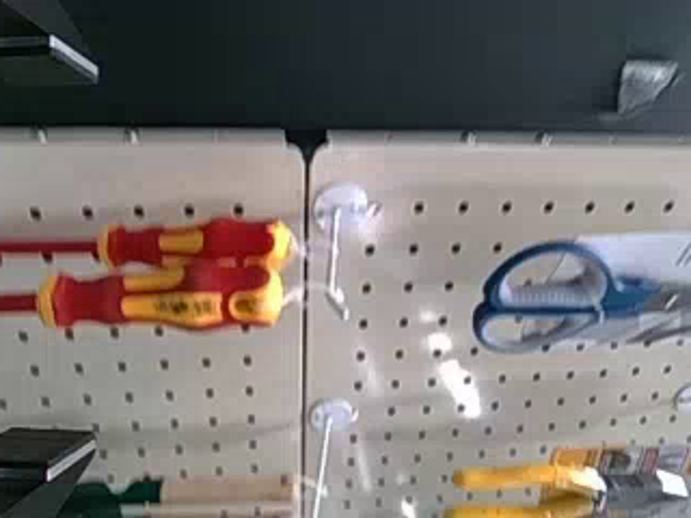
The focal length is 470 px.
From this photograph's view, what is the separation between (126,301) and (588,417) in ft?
1.292

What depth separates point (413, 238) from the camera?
0.306 metres

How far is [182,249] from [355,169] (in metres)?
0.110

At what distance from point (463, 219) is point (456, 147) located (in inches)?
1.86

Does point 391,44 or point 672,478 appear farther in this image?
point 672,478

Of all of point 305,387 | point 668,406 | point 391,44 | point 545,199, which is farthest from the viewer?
point 668,406

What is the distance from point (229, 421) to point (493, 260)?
0.758 ft

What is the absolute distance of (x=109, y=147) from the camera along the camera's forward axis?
25.2 centimetres

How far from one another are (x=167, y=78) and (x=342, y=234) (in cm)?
13.8

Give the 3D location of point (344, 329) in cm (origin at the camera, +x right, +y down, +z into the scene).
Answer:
(-0.1, 5.0, 33.2)

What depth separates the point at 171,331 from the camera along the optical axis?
0.313m

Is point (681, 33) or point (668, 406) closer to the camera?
point (681, 33)

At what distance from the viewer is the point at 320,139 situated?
0.950 ft

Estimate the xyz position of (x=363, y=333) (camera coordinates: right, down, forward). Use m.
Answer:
(0.013, 0.053, 0.337)

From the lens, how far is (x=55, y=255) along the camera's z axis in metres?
0.275

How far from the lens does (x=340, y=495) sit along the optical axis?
0.419 metres

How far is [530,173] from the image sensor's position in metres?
0.297

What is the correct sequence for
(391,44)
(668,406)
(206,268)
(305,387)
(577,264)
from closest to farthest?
(206,268), (577,264), (391,44), (305,387), (668,406)

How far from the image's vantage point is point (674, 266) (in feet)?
0.773

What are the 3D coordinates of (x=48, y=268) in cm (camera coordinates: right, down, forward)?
(-18.3, 0.6, 27.8)

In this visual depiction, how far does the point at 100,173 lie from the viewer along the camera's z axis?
0.257m

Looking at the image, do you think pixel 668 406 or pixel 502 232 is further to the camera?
pixel 668 406

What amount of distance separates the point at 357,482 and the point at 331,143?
0.301m
